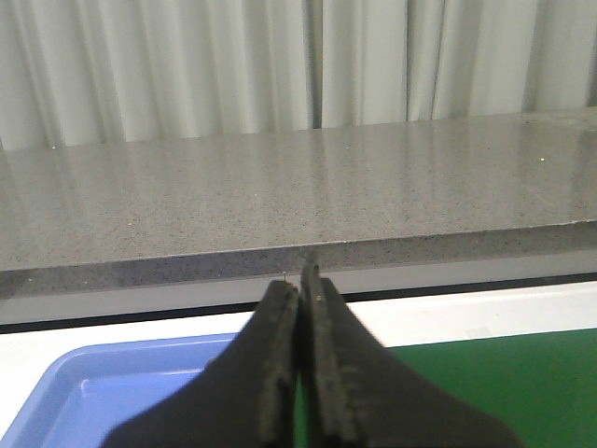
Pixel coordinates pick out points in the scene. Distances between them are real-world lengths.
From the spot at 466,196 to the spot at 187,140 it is 727 millimetres.
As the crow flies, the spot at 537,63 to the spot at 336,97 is 512 millimetres.
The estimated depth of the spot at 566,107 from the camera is 1203 millimetres.
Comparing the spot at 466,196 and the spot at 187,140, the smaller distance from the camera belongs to the spot at 466,196.
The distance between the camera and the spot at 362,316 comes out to 599 millimetres.
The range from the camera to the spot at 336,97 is 1163 millimetres.
